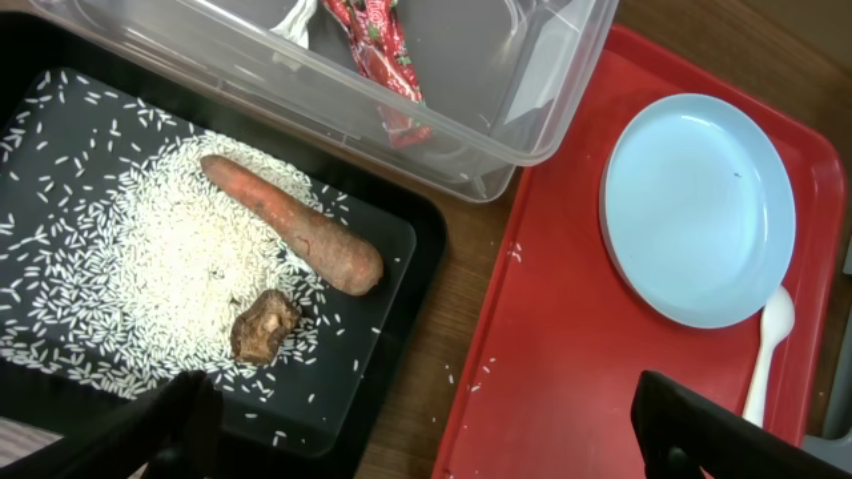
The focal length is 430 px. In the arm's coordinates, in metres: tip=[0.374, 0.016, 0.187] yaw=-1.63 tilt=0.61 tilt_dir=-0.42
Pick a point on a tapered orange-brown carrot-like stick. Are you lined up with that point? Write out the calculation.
Tapered orange-brown carrot-like stick: at (294, 228)
Where the gripper would land, going straight down: (354, 322)
Error right in the picture ~ -0.039 m
Error up in the picture ~ 0.057 m
Picture right, in the arm's axes = (cos(yaw), sin(yaw)) = (cos(-1.63), sin(-1.63)) = (-0.059, -0.998)
Picture up, in the arm's axes = (-sin(yaw), cos(yaw)) = (0.998, -0.059)
Move = error right * picture right + error up * picture up = -0.039 * (-0.059, -0.998) + 0.057 * (0.998, -0.059) = (0.059, 0.036) m
Target = tip + move = (0.374, 0.016) + (0.059, 0.036) = (0.433, 0.052) m
Distance to move = sqrt(0.059**2 + 0.036**2) = 0.069 m
Lined up (within 0.02 m)? 0.069 >= 0.02, so no
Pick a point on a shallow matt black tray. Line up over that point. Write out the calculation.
Shallow matt black tray: at (366, 353)
Where the gripper would land, going straight down: (354, 322)
Error right in the picture ~ 0.008 m
Error up in the picture ~ -0.021 m
Picture right, in the arm's axes = (cos(yaw), sin(yaw)) = (cos(-1.63), sin(-1.63)) = (-0.059, -0.998)
Picture up, in the arm's axes = (-sin(yaw), cos(yaw)) = (0.998, -0.059)
Move = error right * picture right + error up * picture up = 0.008 * (-0.059, -0.998) + (-0.021) * (0.998, -0.059) = (-0.021, -0.007) m
Target = tip + move = (0.374, 0.016) + (-0.021, -0.007) = (0.353, 0.009) m
Distance to move = sqrt((-0.021)**2 + (-0.007)**2) = 0.022 m
Lined up before moving (within 0.02 m)? 0.022 >= 0.02, so no
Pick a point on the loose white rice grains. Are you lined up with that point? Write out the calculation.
Loose white rice grains: at (147, 253)
Where the gripper would land, going straight down: (354, 322)
Error right in the picture ~ -0.126 m
Error up in the picture ~ 0.042 m
Picture right, in the arm's axes = (cos(yaw), sin(yaw)) = (cos(-1.63), sin(-1.63)) = (-0.059, -0.998)
Picture up, in the arm's axes = (-sin(yaw), cos(yaw)) = (0.998, -0.059)
Move = error right * picture right + error up * picture up = -0.126 * (-0.059, -0.998) + 0.042 * (0.998, -0.059) = (0.049, 0.123) m
Target = tip + move = (0.374, 0.016) + (0.049, 0.123) = (0.423, 0.139) m
Distance to move = sqrt(0.049**2 + 0.123**2) = 0.132 m
Lined up (within 0.02 m)? 0.132 >= 0.02, so no
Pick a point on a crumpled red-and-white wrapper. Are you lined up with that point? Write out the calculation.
Crumpled red-and-white wrapper: at (380, 60)
Where the gripper would land, going straight down: (354, 322)
Error right in the picture ~ 0.010 m
Error up in the picture ~ 0.174 m
Picture right, in the arm's axes = (cos(yaw), sin(yaw)) = (cos(-1.63), sin(-1.63)) = (-0.059, -0.998)
Picture up, in the arm's axes = (-sin(yaw), cos(yaw)) = (0.998, -0.059)
Move = error right * picture right + error up * picture up = 0.010 * (-0.059, -0.998) + 0.174 * (0.998, -0.059) = (0.173, -0.020) m
Target = tip + move = (0.374, 0.016) + (0.173, -0.020) = (0.547, -0.004) m
Distance to move = sqrt(0.173**2 + (-0.020)**2) = 0.174 m
Lined up (within 0.02 m)? 0.174 >= 0.02, so no
